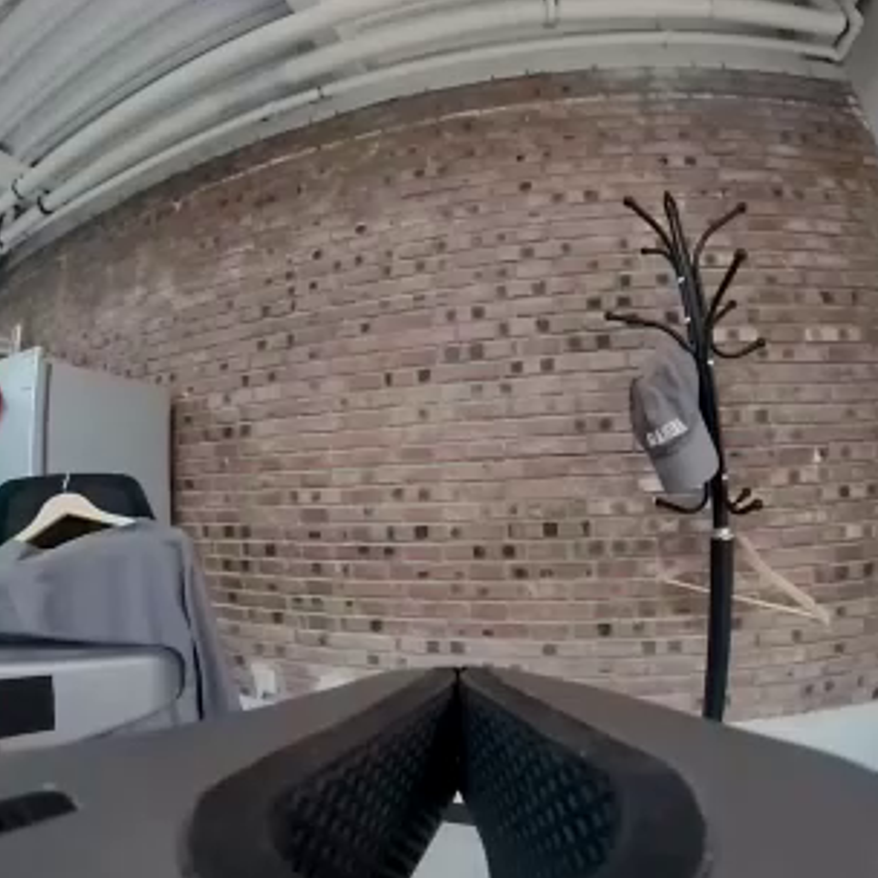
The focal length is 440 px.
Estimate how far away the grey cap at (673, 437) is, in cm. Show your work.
True size: about 26.6 cm
Edge pixels: (655, 360), (687, 492)
Size in the image = sqrt((687 - 655)^2 + (492 - 360)^2) = 136 px
Depth = focal length * true size / size in the image = 440 * 26.6 / 136 = 86.1 cm
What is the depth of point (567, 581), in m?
1.227
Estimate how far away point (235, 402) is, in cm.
147.4
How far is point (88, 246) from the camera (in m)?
1.738
